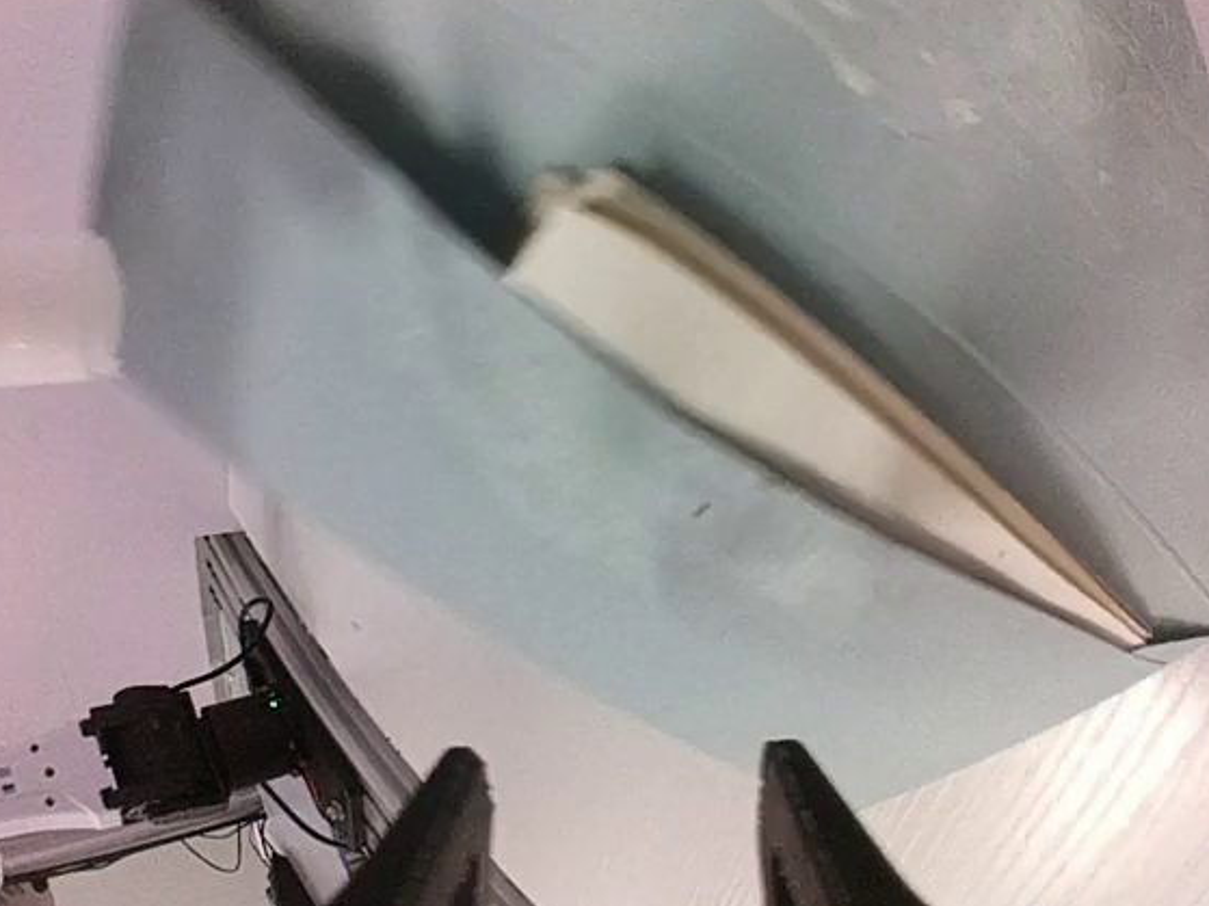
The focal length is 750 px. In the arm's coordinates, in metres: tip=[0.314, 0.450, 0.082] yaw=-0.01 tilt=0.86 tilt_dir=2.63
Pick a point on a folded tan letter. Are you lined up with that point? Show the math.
Folded tan letter: at (794, 392)
Where the gripper would land if it went straight down: (893, 618)
Error right in the picture ~ -0.022 m
Error up in the picture ~ 0.048 m
Picture right, in the arm's axes = (cos(yaw), sin(yaw)) = (cos(-0.01), sin(-0.01)) = (1.000, -0.010)
Picture up, in the arm's axes = (-sin(yaw), cos(yaw)) = (0.010, 1.000)
Move = error right * picture right + error up * picture up = -0.022 * (1.000, -0.010) + 0.048 * (0.010, 1.000) = (-0.022, 0.048) m
Target = tip + move = (0.314, 0.450) + (-0.022, 0.048) = (0.292, 0.498) m
Length of the move = sqrt((-0.022)**2 + 0.048**2) = 0.053 m
Lined up (within 0.02 m)? 0.053 >= 0.02, so no
